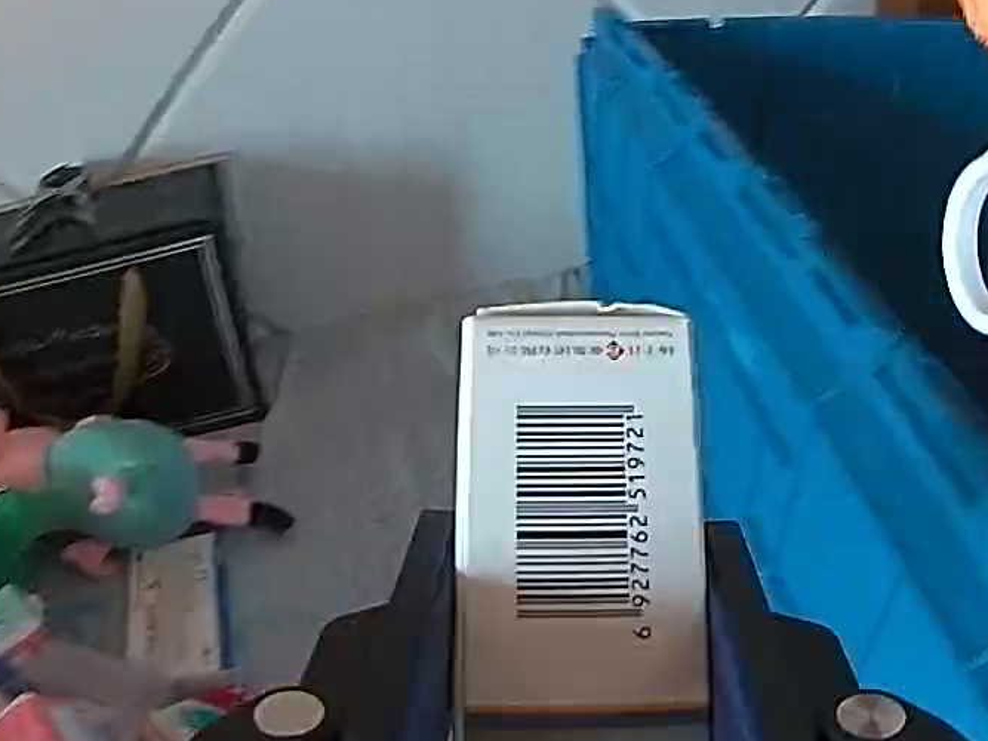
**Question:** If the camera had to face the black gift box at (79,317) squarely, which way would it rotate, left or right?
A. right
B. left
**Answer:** B. left

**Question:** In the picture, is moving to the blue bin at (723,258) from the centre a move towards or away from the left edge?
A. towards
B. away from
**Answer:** B. away from

